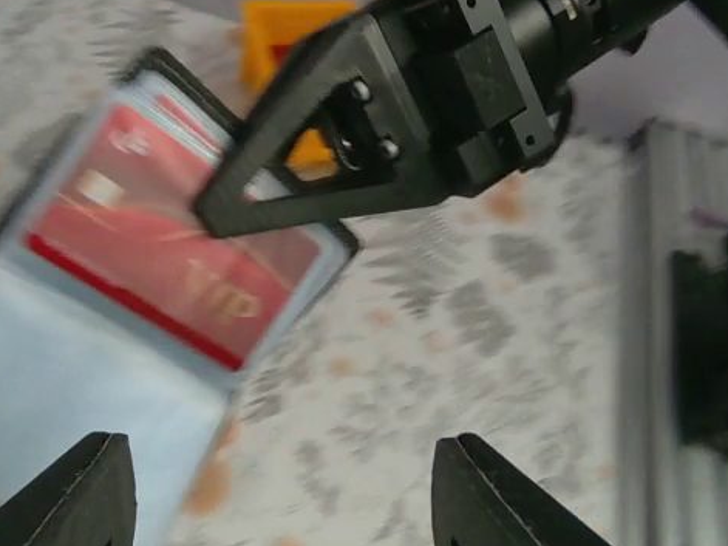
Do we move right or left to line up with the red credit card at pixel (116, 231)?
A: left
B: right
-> A
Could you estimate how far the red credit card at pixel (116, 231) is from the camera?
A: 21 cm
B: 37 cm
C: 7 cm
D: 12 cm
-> A
